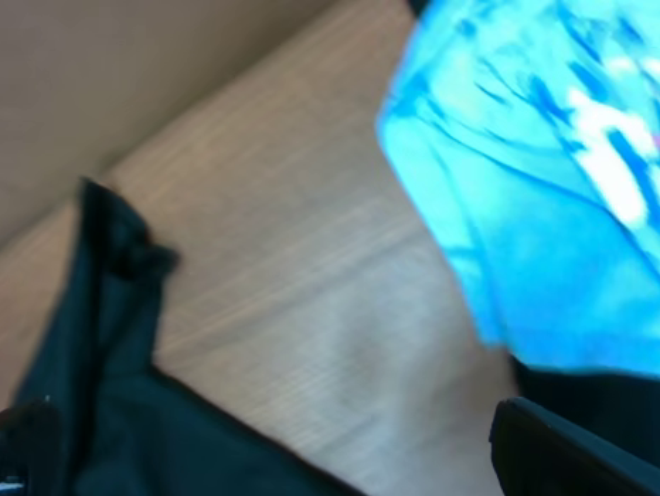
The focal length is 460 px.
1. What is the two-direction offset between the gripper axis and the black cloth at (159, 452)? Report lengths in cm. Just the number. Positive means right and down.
[-8.3, 19.0]
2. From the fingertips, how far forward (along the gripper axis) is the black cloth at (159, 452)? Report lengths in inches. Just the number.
6.4
